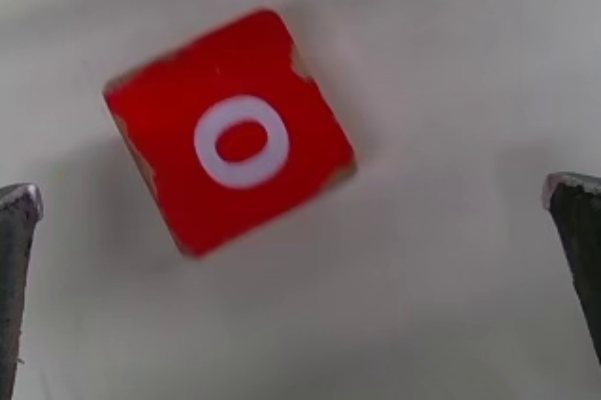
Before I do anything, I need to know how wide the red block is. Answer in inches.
The width across the red block works out to 1.3 inches.
